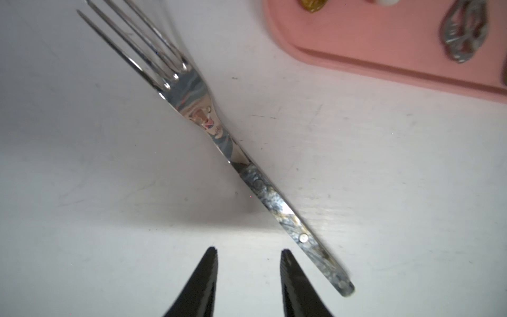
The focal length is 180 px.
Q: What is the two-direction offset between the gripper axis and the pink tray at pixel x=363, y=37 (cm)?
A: You'd move 6.5 cm right and 9.8 cm up.
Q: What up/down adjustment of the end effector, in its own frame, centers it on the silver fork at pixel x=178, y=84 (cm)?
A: It's 7.6 cm up in the gripper's frame.
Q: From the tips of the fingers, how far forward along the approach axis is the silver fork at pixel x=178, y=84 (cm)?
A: Approximately 4.9 cm.
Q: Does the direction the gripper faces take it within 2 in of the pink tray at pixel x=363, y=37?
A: No
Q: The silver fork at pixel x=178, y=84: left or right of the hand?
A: Going by the photo, left.
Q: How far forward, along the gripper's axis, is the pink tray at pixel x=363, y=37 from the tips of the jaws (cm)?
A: Looks like 5.7 cm.
